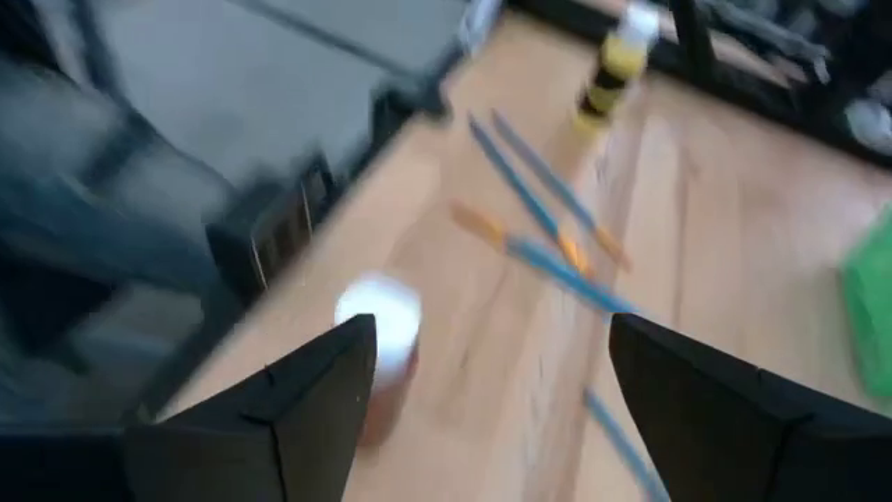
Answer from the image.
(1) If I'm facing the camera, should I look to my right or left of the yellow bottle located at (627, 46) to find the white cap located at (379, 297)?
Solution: right
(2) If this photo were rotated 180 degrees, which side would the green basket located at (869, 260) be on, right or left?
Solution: left
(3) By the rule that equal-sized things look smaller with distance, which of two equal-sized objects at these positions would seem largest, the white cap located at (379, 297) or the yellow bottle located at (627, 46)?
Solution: the white cap
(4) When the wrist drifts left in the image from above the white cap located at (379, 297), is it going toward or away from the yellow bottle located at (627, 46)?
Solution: away from
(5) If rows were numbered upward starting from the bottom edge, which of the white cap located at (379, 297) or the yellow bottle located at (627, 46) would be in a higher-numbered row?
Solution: the yellow bottle
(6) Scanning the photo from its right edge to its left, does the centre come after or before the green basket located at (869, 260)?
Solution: after
